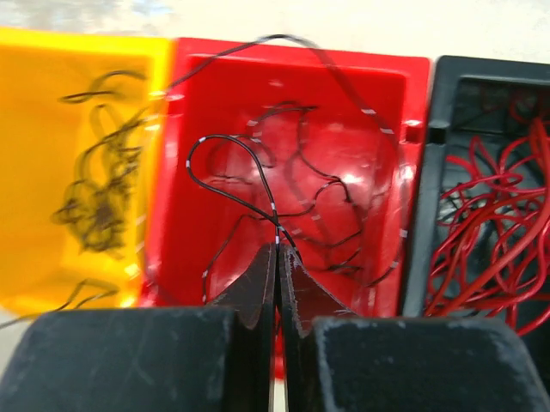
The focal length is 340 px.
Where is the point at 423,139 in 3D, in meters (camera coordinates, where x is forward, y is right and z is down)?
(0.145, 0.061, -0.031)

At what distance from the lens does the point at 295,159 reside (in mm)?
228

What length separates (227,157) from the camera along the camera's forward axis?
0.23 meters

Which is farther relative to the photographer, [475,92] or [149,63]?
[149,63]

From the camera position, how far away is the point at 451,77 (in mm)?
141

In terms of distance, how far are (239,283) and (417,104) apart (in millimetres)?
108

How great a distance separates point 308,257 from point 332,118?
0.09 metres

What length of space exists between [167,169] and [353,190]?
0.389 feet

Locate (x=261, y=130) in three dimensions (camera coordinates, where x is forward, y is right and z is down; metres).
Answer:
(0.231, -0.014, -0.055)

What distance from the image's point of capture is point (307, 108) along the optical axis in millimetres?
202

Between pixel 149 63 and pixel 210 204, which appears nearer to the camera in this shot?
pixel 149 63

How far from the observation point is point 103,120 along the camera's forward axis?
0.814 ft

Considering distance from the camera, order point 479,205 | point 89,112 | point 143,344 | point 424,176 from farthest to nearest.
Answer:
point 89,112
point 479,205
point 424,176
point 143,344

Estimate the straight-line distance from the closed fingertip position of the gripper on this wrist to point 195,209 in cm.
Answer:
6.7

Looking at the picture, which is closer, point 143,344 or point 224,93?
point 143,344

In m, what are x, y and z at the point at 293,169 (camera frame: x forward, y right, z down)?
(0.229, 0.008, -0.028)

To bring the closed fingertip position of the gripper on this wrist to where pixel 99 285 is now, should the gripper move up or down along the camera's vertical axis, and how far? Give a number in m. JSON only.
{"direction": "down", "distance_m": 0.037}

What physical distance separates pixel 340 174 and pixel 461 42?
0.11 metres

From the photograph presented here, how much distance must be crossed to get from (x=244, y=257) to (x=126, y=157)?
0.368 feet

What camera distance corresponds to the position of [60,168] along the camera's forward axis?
242 millimetres

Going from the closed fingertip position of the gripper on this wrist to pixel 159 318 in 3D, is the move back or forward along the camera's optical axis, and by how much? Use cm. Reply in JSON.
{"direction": "back", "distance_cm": 11.6}

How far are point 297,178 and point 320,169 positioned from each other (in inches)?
0.64

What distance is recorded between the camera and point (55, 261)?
0.820ft

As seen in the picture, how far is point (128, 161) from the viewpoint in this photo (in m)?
0.24

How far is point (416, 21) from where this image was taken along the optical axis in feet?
0.71

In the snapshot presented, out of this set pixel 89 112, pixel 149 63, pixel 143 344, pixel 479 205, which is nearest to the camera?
pixel 143 344

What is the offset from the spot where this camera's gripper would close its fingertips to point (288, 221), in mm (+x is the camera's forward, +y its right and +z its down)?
(80, 6, -11)
